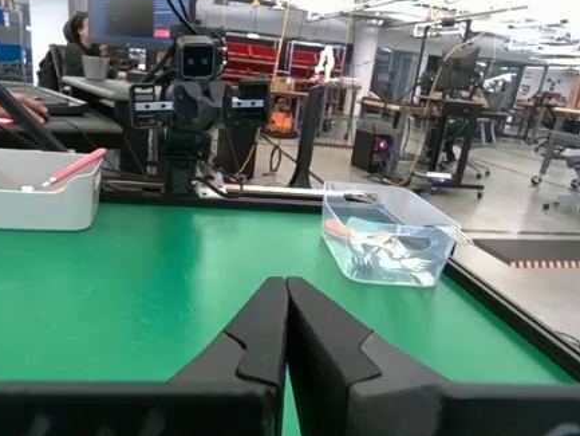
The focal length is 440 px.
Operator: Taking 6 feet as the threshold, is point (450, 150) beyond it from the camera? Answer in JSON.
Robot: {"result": true}
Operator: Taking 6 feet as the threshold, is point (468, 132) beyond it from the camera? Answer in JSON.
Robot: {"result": true}
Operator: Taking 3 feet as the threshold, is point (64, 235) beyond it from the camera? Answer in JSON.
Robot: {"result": false}
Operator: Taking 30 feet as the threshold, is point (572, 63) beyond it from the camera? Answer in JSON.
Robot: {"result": false}
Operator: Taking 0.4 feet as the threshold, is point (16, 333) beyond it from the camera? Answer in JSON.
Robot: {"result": true}
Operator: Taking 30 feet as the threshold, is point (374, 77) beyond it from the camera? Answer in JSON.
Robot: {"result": false}
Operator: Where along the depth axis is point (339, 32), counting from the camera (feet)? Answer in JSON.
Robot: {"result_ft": 14.5}
